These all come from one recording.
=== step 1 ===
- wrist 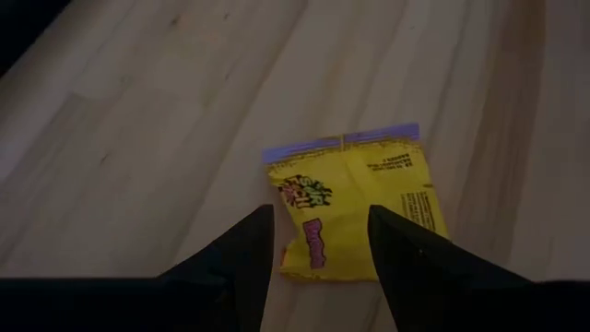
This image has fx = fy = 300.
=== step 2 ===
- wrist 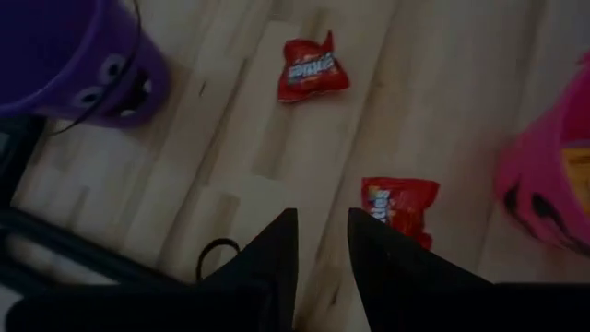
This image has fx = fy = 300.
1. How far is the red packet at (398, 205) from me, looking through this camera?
26.8 cm
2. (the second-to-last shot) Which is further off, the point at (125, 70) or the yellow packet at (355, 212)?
the point at (125, 70)
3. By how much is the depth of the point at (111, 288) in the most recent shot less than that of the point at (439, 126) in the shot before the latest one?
12.4 cm
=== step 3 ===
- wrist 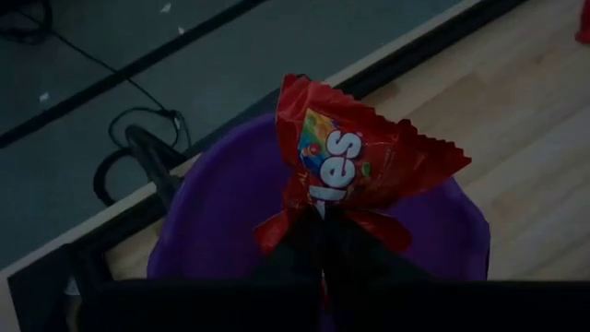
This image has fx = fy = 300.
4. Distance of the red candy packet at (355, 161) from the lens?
9.6 cm
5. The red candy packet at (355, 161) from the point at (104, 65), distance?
172.1 cm
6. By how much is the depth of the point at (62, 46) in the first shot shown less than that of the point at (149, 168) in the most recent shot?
12.3 cm
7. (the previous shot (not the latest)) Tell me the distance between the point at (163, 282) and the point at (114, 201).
11.5 cm
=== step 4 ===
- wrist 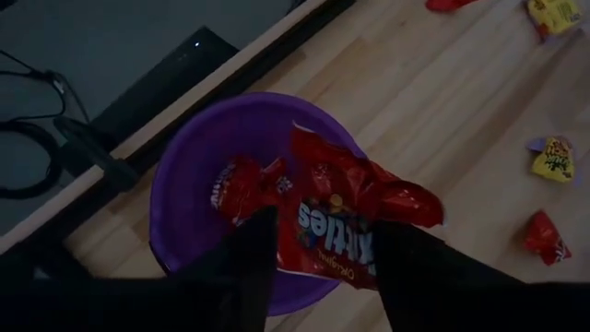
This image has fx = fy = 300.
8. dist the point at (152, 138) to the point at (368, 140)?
26.2 cm
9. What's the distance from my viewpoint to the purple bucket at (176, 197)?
23.4 cm
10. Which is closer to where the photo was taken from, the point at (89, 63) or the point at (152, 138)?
the point at (152, 138)
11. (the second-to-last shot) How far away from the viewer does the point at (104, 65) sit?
143.7 cm
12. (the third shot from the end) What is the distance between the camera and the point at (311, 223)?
30.1 cm
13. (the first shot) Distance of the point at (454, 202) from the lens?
14.5 cm
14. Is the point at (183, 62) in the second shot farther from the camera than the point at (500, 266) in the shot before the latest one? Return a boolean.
true
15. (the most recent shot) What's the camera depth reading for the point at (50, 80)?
111.5 cm
